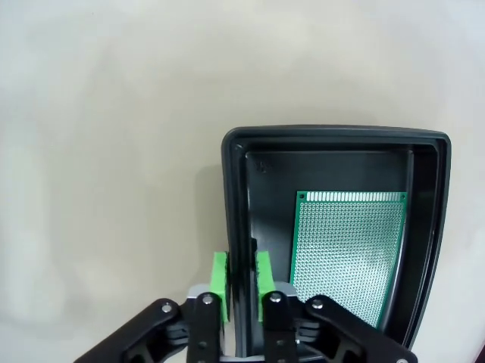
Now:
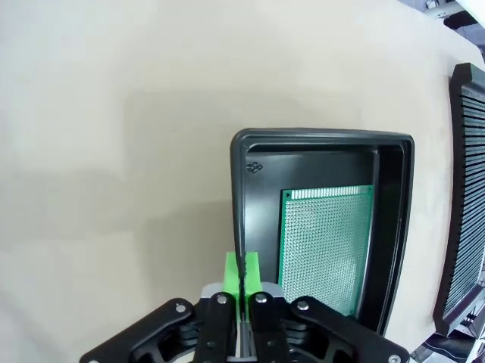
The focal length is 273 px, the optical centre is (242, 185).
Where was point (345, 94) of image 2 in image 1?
[367, 37]
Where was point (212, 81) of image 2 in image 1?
[162, 20]
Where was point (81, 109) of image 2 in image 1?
[36, 65]
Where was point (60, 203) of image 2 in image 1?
[14, 156]
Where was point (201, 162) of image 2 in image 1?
[140, 117]
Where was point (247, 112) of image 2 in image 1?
[204, 54]
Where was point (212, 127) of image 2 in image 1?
[156, 74]
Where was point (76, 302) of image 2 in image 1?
[25, 255]
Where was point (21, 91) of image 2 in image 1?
out of view
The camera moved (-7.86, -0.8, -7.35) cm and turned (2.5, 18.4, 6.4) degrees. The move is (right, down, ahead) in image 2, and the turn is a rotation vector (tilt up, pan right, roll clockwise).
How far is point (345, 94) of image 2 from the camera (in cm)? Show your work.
Match in image 1: (367, 37)
Lens distortion: too large to triangulate
Estimated depth ≈ 24.0 cm
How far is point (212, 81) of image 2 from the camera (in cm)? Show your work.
Match in image 1: (162, 20)
Lens distortion: too large to triangulate
Estimated depth ≈ 19.3 cm
